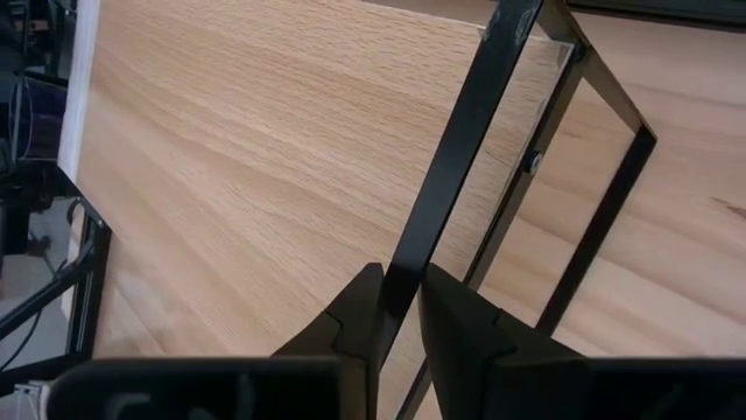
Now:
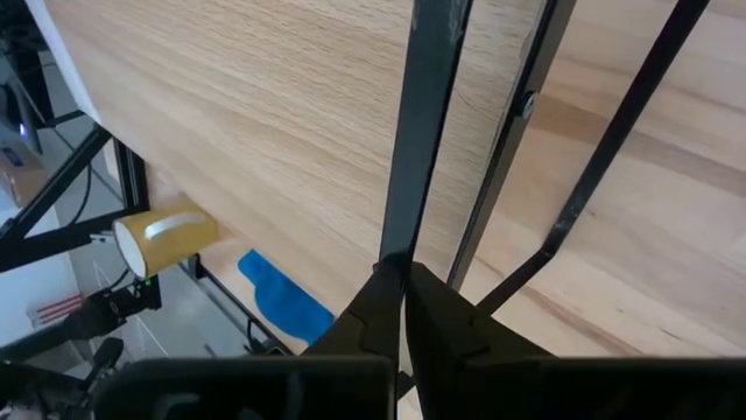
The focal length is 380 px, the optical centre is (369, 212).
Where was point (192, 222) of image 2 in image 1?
hidden
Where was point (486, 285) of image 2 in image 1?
out of view
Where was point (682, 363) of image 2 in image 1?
on the gripper
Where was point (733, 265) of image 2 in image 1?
out of view
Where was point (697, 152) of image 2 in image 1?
out of view
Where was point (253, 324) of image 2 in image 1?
out of view
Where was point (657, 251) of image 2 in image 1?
out of view
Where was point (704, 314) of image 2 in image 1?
out of view
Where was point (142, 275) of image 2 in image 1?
out of view
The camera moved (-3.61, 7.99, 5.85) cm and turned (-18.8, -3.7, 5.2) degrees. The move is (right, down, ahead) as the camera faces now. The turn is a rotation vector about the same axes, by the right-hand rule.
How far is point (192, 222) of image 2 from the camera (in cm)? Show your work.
In image 1: hidden, so can't triangulate
Depth ≈ 55.3 cm
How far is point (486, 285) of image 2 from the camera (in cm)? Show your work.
In image 1: out of view, so can't triangulate
Depth ≈ 32.8 cm
